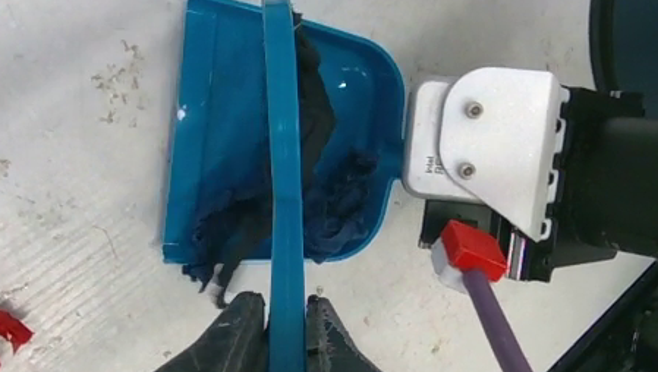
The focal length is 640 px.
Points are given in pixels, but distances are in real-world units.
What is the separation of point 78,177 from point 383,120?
0.157 m

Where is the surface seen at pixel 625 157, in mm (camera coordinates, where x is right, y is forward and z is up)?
(116, 252, 11)

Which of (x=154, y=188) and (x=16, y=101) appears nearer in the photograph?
(x=16, y=101)

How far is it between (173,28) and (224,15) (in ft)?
0.083

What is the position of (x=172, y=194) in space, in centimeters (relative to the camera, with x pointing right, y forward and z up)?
(-7.7, 30.8, -0.4)

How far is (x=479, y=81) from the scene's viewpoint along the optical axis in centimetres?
21.2

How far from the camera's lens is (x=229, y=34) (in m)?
0.312

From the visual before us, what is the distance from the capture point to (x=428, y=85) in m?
0.216

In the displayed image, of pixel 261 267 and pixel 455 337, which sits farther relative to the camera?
pixel 455 337

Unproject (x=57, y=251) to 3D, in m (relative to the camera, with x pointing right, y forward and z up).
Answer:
(-0.126, 0.288, -0.030)

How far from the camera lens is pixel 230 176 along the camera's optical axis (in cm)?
32.3

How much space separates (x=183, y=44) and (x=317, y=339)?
22.5 cm

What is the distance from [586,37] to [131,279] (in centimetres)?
35.1

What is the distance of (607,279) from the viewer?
0.519 metres

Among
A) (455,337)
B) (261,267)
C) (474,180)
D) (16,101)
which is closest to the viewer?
(474,180)

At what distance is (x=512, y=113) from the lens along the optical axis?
212mm

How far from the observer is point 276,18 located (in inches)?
6.96

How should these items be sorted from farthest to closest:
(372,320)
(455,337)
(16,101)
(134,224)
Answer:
(455,337), (372,320), (134,224), (16,101)

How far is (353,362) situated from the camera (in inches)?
3.84

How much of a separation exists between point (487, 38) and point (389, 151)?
0.121 m

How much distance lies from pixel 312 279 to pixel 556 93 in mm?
193

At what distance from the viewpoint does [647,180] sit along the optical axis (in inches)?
9.63
